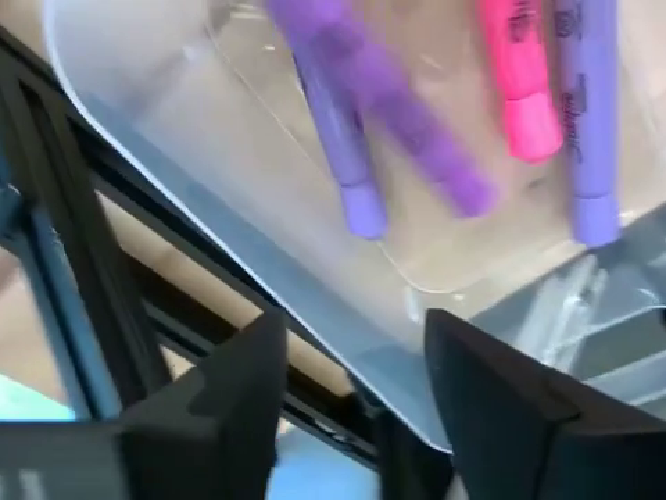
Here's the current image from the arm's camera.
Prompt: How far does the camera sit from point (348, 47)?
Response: ~6.0 in.

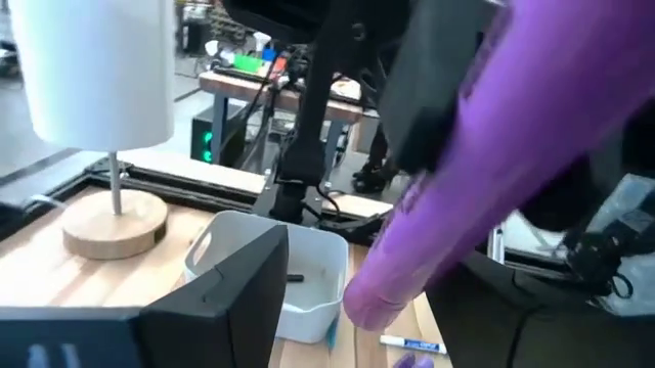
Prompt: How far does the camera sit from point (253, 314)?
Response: ~2.7 in.

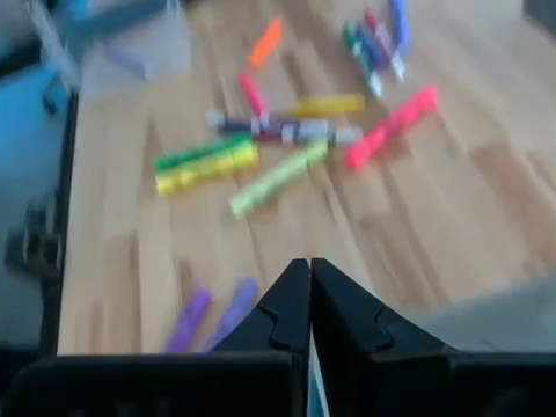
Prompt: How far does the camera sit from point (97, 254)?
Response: ~16.6 in.

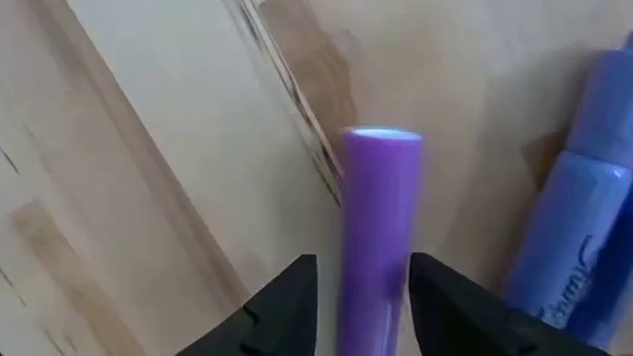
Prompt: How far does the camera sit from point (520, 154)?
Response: ~4.2 in.

